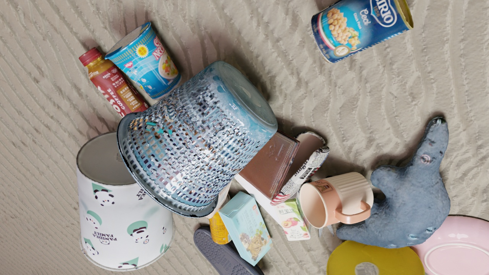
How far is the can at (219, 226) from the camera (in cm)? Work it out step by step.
Edge pixels: (213, 215), (227, 243)
True size ≈ 7.8 cm
Apparent size = √((227 - 213)² + (243 - 215)²) = 31 px
Focal length ≈ 350 px
Depth = focal length × true size / apparent size = 350 × 7.8 / 31 = 88.1 cm
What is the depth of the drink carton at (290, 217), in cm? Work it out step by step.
Edge pixels: (287, 199), (303, 240)
True size ≈ 9.4 cm
Apparent size = √((303 - 287)² + (240 - 199)²) = 44 px
Depth = focal length × true size / apparent size = 350 × 9.4 / 44 = 74.8 cm
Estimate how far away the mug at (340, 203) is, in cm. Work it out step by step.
Edge pixels: (301, 210), (373, 192)
True size ≈ 13.2 cm
Apparent size = √((373 - 301)² + (210 - 192)²) = 74 px
Depth = focal length × true size / apparent size = 350 × 13.2 / 74 = 62.4 cm
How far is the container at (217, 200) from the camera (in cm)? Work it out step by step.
Edge pixels: (181, 215), (230, 180)
True size ≈ 13.2 cm
Apparent size = √((230 - 181)² + (215 - 180)²) = 60 px
Depth = focal length × true size / apparent size = 350 × 13.2 / 60 = 77.0 cm
